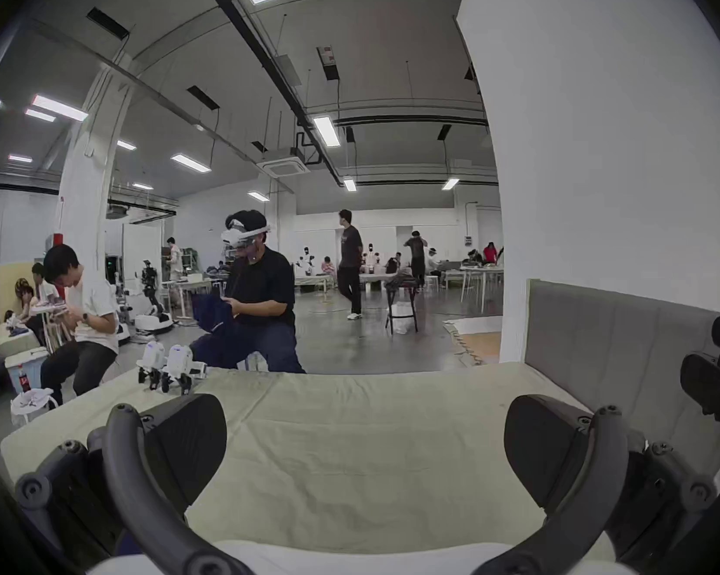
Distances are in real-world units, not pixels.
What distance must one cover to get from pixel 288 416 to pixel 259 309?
73.2cm

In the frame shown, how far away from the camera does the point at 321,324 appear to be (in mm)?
3940

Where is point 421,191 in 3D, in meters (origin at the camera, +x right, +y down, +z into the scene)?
(1.995, -3.156, 7.546)

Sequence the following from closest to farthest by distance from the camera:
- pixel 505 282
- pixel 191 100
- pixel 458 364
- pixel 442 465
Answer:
pixel 442 465 < pixel 505 282 < pixel 458 364 < pixel 191 100

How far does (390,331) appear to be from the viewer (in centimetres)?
338.8

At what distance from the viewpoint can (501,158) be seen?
1238 mm

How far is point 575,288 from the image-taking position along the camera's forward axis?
0.631 meters

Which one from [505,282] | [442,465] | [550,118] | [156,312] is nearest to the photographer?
[442,465]

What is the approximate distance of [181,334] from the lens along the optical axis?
3149mm

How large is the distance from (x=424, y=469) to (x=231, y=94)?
7.125m

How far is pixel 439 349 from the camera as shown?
251.8 cm

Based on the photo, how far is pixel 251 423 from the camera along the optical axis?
64.4 centimetres

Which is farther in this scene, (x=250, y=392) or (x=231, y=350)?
(x=231, y=350)

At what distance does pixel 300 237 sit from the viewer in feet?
25.073

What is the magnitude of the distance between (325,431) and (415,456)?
0.861 ft

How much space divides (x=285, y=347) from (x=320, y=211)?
6976 millimetres

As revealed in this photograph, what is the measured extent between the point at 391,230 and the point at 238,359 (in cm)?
672.4

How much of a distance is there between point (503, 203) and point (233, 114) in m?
7.040

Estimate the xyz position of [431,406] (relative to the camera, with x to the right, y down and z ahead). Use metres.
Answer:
(0.227, 0.388, 0.721)

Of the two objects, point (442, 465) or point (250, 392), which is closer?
point (442, 465)

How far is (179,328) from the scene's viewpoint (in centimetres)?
345.6

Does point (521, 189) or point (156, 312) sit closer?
point (521, 189)

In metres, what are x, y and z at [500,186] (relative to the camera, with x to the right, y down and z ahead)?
(0.885, -0.634, 1.315)
